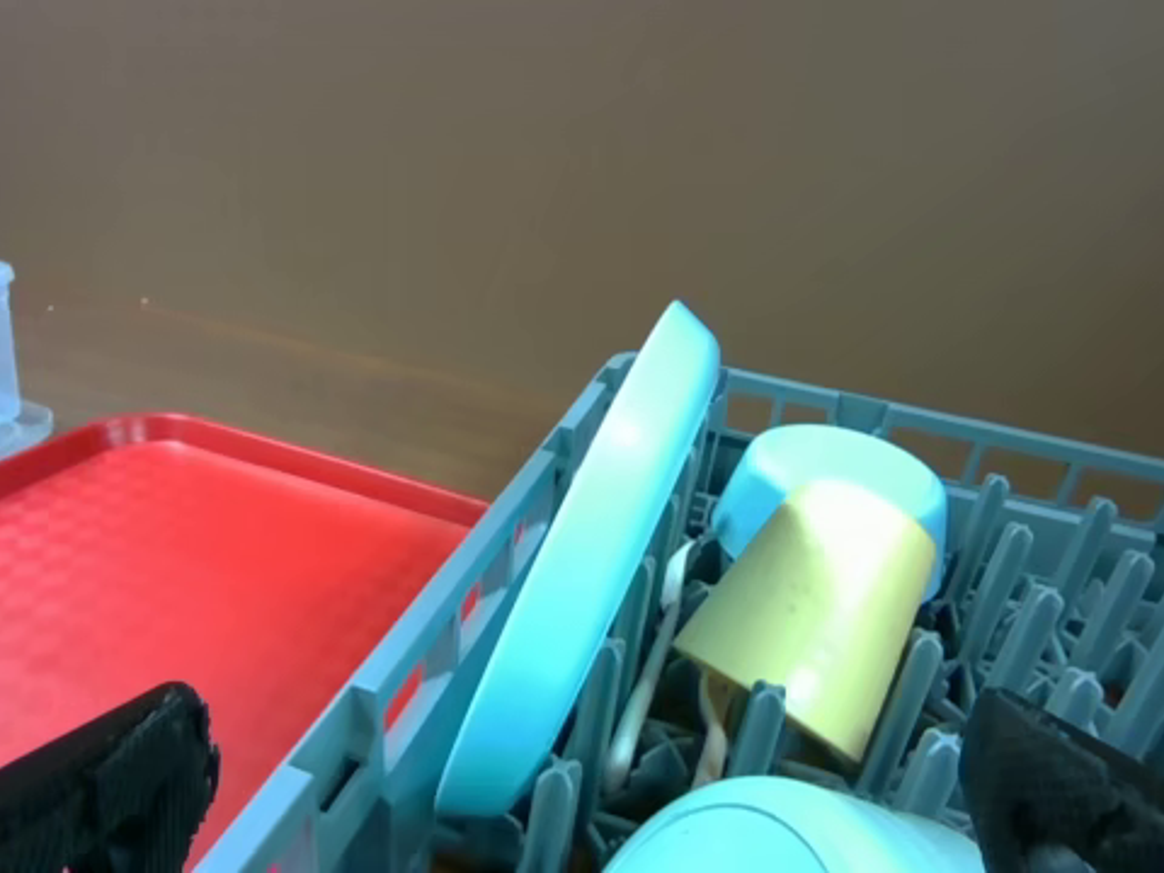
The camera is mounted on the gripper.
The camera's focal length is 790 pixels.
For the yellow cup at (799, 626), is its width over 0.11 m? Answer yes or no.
No
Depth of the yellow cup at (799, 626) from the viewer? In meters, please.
About 0.260 m from the camera.
